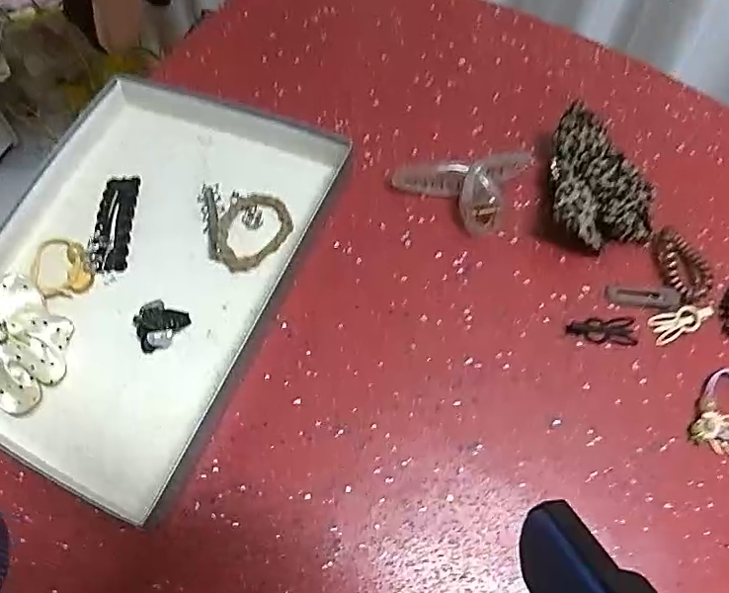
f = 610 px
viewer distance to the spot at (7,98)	107.6 cm
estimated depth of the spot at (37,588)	30.6 cm
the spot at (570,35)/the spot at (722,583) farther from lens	the spot at (570,35)
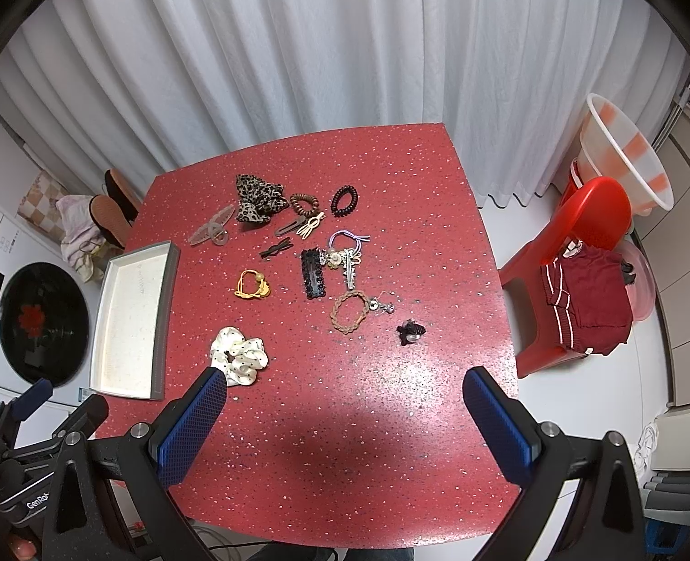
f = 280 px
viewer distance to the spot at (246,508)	27.7 cm
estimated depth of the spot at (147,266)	47.1 cm
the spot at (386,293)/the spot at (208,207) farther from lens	the spot at (208,207)
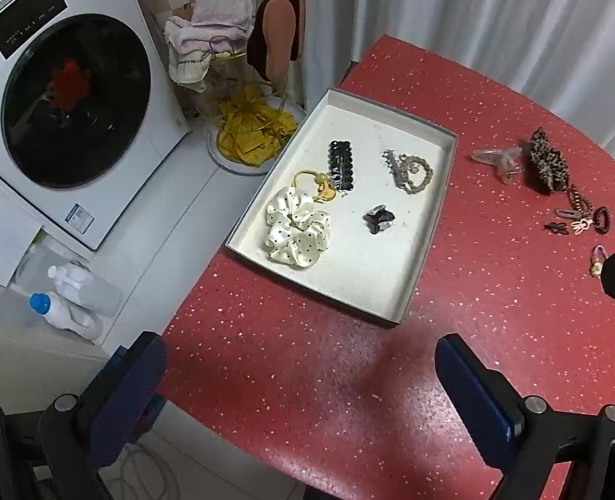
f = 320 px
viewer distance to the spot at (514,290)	35.7 cm
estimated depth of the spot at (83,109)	64.5 cm
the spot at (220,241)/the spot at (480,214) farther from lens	the spot at (220,241)
